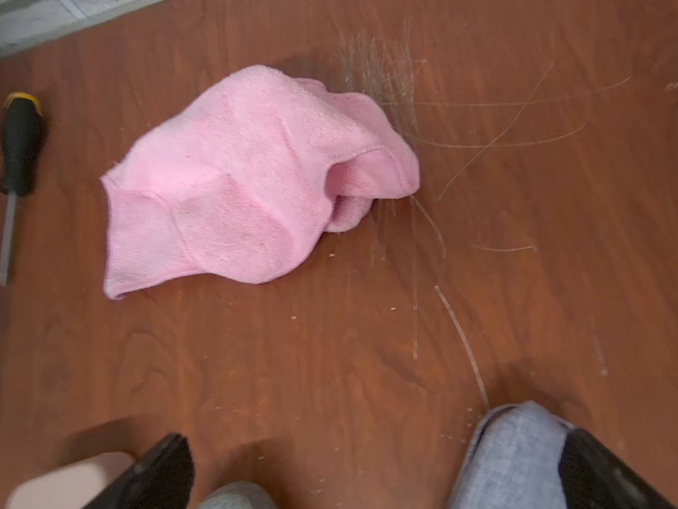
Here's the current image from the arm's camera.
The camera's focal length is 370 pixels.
Prompt: Checking: how far is the cloth at pixel x=275, y=159 from my camera right now? [m] Digits only.
Response: 0.229

Prompt: Checking: how far is the screwdriver from my camera right now? [m] Digits only.
Response: 0.323

Prompt: Any idea how wide the cloth at pixel x=275, y=159 is? [m] Digits only.
Response: 0.126

Prompt: How far is the screwdriver at pixel x=24, y=125 located from the cloth at pixel x=275, y=159? [m] Digits only.
Response: 0.267

